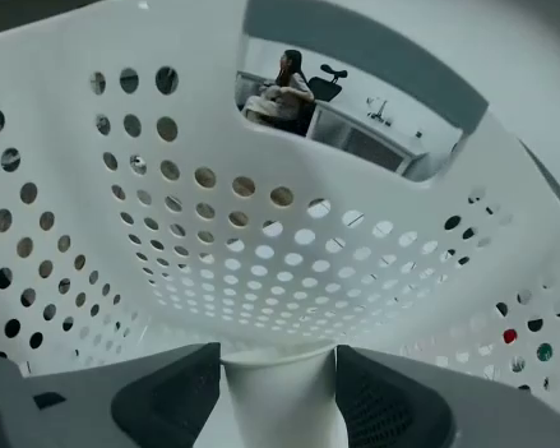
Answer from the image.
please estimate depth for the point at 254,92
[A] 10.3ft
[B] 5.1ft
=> A
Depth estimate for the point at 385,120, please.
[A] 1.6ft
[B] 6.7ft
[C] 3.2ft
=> B
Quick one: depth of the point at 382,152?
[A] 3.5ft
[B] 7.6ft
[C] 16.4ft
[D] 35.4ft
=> B
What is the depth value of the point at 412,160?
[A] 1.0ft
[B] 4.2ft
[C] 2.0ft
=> B
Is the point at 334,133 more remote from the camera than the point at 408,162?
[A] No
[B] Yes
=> B
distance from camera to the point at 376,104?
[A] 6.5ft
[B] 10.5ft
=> A
